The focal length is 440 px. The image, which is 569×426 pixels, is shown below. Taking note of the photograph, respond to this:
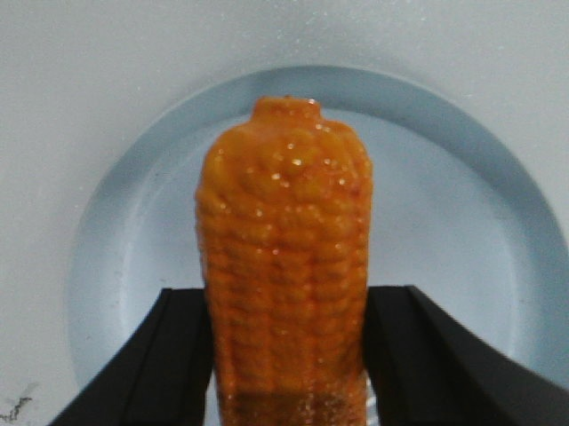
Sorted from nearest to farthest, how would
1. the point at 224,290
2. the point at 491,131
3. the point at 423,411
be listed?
1. the point at 423,411
2. the point at 224,290
3. the point at 491,131

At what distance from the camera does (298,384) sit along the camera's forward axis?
9.9 centimetres

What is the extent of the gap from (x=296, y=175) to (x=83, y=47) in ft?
0.444

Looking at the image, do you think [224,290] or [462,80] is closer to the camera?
[224,290]

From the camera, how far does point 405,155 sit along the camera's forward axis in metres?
0.173

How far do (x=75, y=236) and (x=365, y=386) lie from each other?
4.89 inches

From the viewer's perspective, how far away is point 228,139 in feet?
0.308

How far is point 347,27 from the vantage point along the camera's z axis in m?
0.172

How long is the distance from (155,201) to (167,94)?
0.043 m

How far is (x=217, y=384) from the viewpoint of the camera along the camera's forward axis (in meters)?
0.106

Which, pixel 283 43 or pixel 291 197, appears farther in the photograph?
pixel 283 43

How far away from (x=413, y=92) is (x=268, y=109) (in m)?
0.091

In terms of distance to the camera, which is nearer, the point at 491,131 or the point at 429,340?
the point at 429,340

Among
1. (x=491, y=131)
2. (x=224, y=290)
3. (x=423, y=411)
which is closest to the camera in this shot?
(x=423, y=411)

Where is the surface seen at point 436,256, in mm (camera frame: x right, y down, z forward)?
(61, 21, 174)

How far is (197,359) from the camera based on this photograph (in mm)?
91

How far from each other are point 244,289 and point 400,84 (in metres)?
0.112

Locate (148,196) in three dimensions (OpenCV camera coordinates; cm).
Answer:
(-5.4, -0.3, 17.9)

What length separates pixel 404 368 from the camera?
85 mm

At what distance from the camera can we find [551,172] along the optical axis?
0.171 meters

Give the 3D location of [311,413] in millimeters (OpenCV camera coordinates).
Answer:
(7, 48, 101)

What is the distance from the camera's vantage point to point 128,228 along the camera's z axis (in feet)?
0.586

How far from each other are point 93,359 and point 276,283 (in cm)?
11.7
